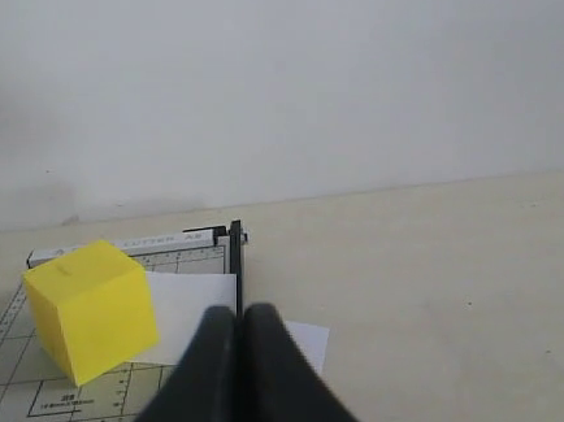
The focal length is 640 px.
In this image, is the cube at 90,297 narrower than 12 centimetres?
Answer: yes
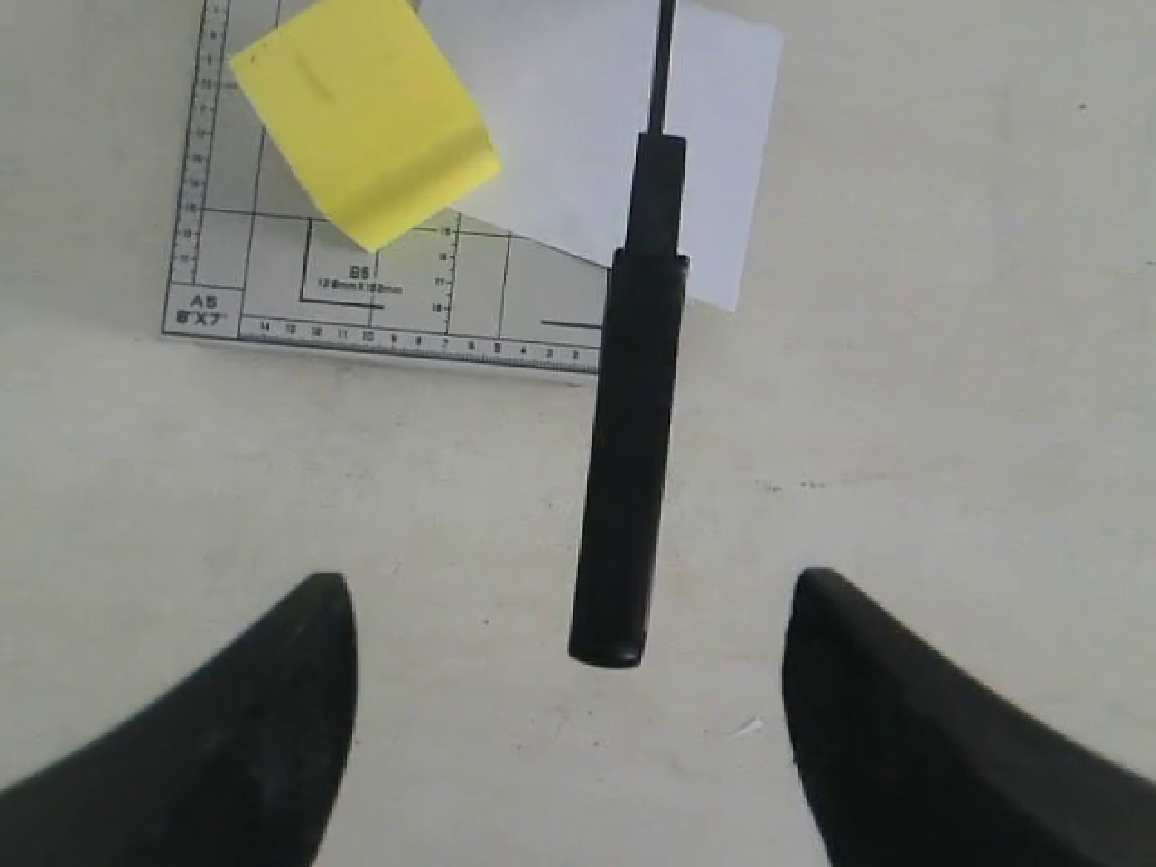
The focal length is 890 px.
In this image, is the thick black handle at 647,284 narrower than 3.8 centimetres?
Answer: yes
